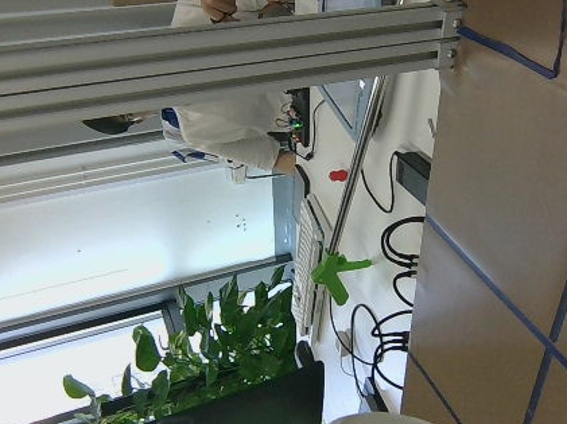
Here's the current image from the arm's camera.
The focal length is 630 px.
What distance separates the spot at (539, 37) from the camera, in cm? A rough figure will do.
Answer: 51cm
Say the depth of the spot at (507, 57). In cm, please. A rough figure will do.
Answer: 55cm
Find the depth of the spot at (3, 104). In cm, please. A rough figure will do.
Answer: 50cm
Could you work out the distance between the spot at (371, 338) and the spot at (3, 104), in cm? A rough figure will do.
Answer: 90cm
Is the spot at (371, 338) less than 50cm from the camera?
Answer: Nope
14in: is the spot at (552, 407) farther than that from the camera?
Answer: Yep
